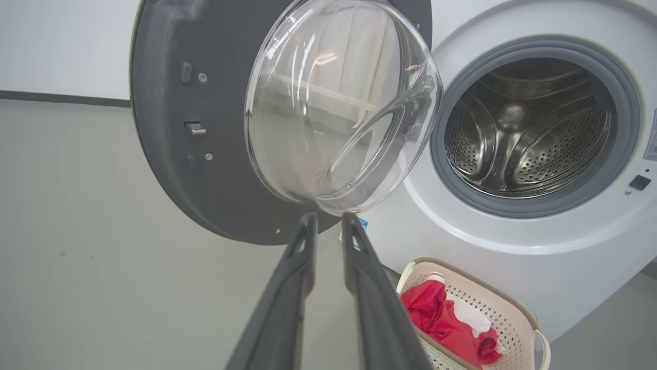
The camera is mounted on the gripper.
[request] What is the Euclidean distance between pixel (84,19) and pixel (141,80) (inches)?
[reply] 59.8
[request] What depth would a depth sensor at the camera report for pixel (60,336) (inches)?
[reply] 17.3
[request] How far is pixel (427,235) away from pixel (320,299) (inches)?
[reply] 12.2
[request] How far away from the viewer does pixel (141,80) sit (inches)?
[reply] 8.0
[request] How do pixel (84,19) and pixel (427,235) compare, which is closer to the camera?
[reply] pixel (427,235)
